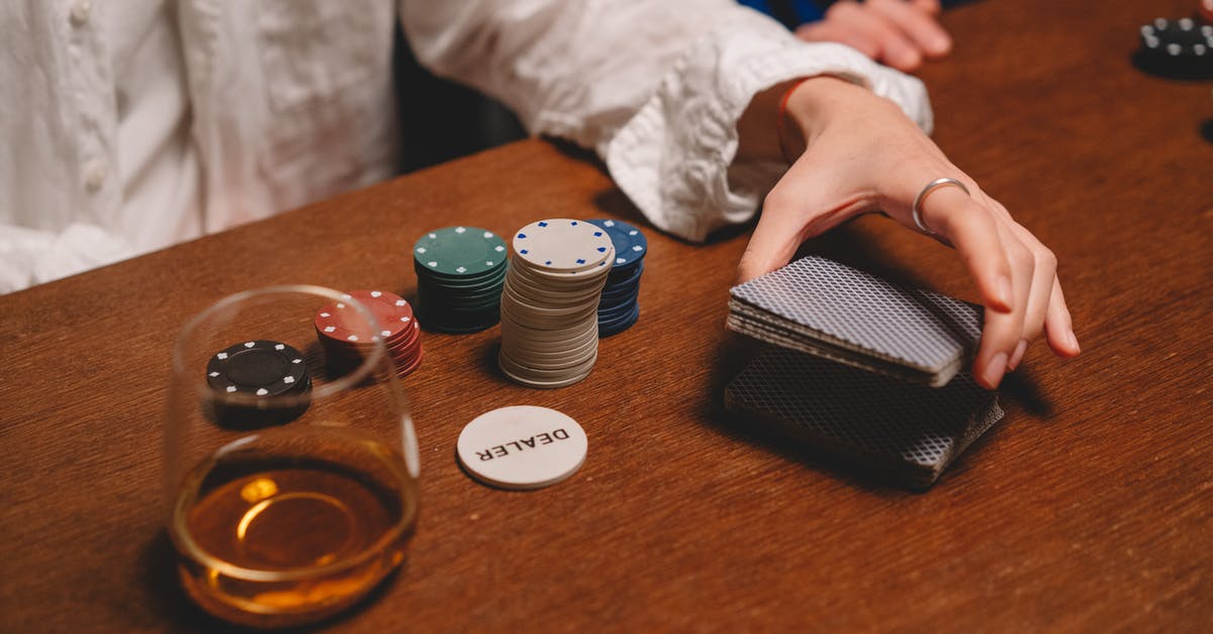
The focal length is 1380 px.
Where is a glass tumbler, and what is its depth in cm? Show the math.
Pixel: (285, 458)
Edges: (283, 288), (287, 623)
Apparent size = sqrt((287 - 283)^2 + (623 - 288)^2) = 335 px
True size: about 10.5 cm
Distance from the camera = focal length * true size / apparent size = 1380 * 10.5 / 335 = 43.3 cm
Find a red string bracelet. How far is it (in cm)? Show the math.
Pixel: (783, 118)
Edges: (783, 162), (799, 79)
Apparent size = sqrt((799 - 783)^2 + (162 - 79)^2) = 85 px
True size: about 4.0 cm
Distance from the camera = focal length * true size / apparent size = 1380 * 4.0 / 85 = 64.9 cm
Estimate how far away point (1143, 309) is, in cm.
58.9
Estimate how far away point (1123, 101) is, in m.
0.771
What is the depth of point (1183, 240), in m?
0.640
